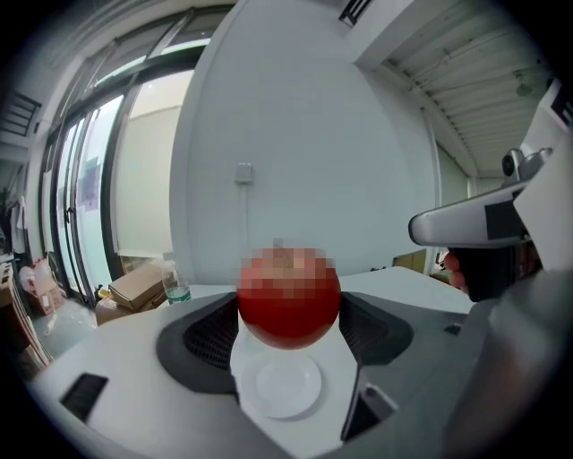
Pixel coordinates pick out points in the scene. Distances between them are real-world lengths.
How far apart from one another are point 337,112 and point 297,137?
346 millimetres

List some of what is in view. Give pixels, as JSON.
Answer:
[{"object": "small white plate", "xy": [287, 387]}, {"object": "apple", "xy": [289, 300]}]

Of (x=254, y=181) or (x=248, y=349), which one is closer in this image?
(x=248, y=349)

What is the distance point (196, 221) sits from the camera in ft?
1.86

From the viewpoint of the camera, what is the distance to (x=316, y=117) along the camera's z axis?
632 mm

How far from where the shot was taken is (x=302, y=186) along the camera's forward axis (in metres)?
0.66

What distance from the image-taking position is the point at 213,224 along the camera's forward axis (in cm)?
58.8

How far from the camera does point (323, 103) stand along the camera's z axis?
628 millimetres

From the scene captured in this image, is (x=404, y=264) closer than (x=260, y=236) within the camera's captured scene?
No

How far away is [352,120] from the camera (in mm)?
682

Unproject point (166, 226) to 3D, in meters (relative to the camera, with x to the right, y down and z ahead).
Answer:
(-0.884, -0.009, 0.792)

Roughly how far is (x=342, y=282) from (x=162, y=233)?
4.016ft

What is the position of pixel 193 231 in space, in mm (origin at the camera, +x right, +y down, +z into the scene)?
(-451, 20, 569)

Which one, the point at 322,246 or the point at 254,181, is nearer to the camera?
the point at 254,181

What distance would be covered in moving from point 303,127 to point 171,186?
73.0cm

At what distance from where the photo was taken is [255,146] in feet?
1.93

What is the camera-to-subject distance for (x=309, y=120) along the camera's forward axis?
62.6 cm

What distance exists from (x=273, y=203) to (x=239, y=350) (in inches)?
22.46
